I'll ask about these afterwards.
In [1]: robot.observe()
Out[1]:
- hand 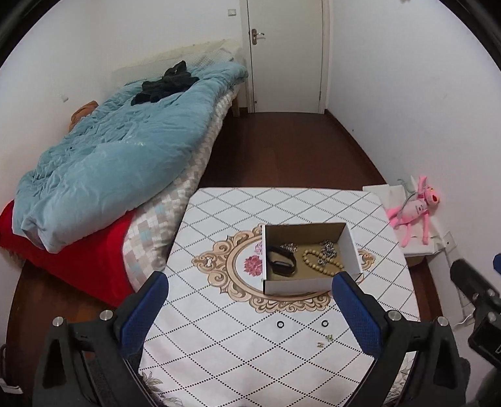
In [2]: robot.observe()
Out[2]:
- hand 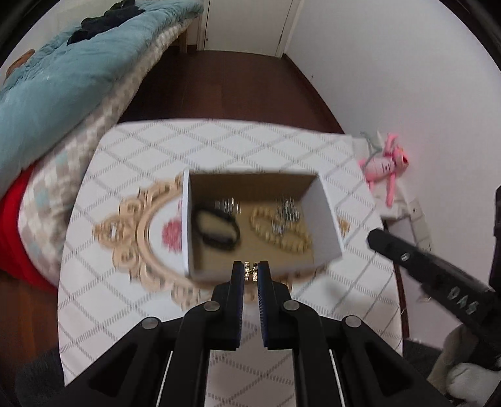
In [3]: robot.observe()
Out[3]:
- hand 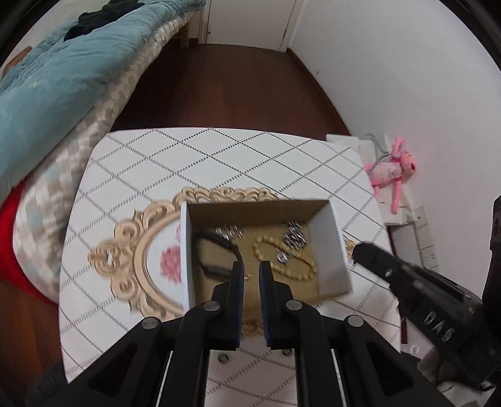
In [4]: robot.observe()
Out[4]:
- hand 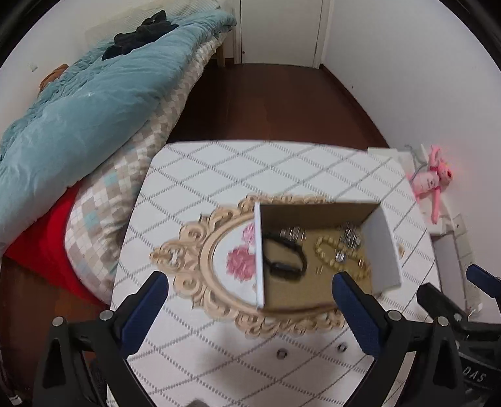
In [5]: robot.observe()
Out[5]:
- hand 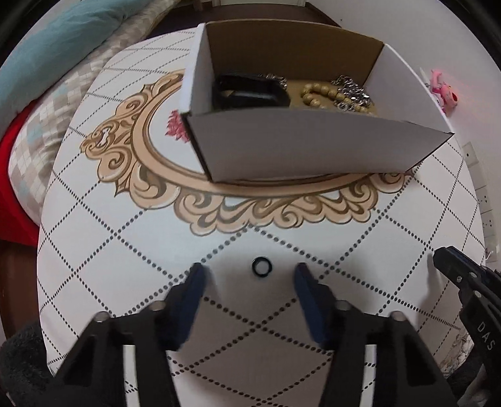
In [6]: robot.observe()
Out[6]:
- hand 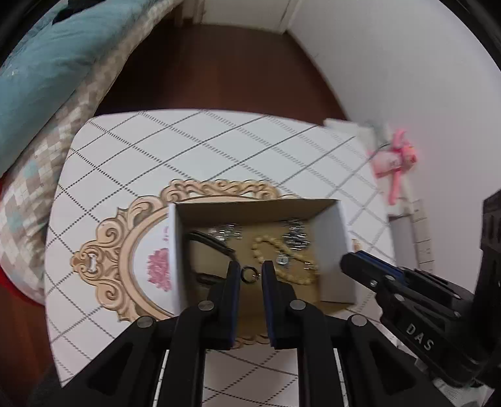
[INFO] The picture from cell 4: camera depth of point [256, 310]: 22.8 cm
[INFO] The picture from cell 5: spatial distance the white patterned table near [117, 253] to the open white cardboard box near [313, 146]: 15.5 cm
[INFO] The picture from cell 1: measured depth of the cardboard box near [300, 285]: 32.0 cm
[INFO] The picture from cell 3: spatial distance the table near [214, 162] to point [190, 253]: 16.1 cm
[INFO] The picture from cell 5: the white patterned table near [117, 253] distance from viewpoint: 12.5 cm
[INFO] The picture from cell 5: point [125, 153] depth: 15.1 cm
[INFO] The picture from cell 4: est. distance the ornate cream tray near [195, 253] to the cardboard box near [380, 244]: 26.1 cm
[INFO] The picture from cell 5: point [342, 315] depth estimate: 6.7 cm
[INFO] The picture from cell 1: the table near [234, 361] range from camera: 26.2 cm
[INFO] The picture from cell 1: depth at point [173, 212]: 52.9 cm
